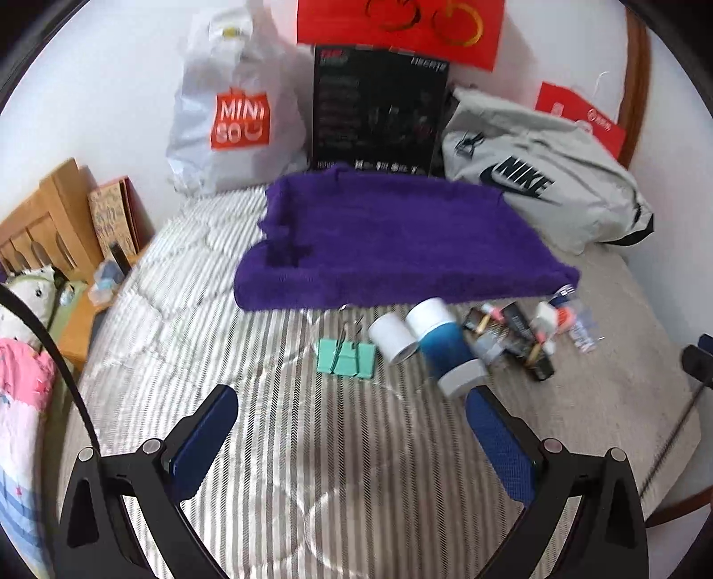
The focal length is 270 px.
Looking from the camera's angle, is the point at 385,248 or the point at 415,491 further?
the point at 385,248

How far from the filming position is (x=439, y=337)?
7.57 inches

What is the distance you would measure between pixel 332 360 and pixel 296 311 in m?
0.063

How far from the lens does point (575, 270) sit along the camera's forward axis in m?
0.250

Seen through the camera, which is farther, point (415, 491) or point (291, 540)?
point (415, 491)

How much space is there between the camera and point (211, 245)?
0.295 metres

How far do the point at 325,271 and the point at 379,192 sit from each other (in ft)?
0.672

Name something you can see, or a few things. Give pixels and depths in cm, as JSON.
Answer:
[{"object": "white Miniso bag", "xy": [232, 107], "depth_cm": 26.2}, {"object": "green binder clips", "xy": [346, 359], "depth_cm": 20.0}, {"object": "white roll", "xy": [392, 336], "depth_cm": 20.0}]

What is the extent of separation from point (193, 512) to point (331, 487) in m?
0.100

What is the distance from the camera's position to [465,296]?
0.249m

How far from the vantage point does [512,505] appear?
133 millimetres

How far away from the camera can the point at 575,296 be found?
0.238m

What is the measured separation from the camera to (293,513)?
0.134 meters

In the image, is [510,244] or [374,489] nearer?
[374,489]

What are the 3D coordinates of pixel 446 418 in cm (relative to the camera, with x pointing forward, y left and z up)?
(18.0, -6.8, -8.0)

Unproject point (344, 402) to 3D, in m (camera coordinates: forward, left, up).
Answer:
(0.187, 0.006, -0.066)

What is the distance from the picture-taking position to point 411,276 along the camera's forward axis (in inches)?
8.93

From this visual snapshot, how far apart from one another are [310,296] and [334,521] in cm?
17.3
